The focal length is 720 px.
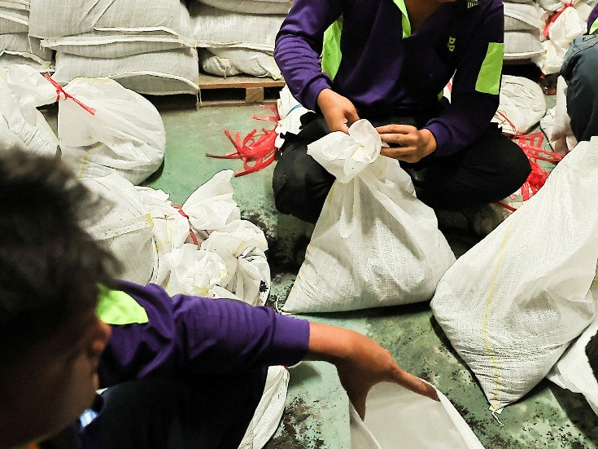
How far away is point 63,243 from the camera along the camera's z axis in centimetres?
60

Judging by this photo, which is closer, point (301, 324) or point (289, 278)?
point (301, 324)

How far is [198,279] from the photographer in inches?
64.8

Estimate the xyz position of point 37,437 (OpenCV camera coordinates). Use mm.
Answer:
(-232, 191, 663)

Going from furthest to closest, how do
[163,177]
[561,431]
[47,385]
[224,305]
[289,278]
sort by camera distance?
[163,177] > [289,278] > [561,431] > [224,305] > [47,385]

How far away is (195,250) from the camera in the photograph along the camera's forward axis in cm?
172

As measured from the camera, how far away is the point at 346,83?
1.96m

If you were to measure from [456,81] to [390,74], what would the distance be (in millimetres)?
180

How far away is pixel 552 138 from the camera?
7.95 ft

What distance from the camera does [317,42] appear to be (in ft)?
6.42

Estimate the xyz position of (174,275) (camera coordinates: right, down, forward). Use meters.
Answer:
(-0.28, 0.12, 1.66)

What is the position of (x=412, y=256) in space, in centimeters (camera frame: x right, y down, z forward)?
(28, 8, 175)

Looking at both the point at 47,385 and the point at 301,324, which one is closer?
the point at 47,385

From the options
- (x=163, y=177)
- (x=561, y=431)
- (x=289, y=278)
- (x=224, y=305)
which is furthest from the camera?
(x=163, y=177)

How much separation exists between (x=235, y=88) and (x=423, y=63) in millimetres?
928

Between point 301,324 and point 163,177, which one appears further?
point 163,177

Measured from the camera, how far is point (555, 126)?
240 centimetres

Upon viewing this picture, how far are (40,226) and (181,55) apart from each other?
1983 mm

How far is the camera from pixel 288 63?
6.16 ft

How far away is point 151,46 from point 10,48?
0.51 m

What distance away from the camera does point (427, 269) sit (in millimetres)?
1756

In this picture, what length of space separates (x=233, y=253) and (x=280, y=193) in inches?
10.5

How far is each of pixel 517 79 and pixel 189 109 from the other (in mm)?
1215
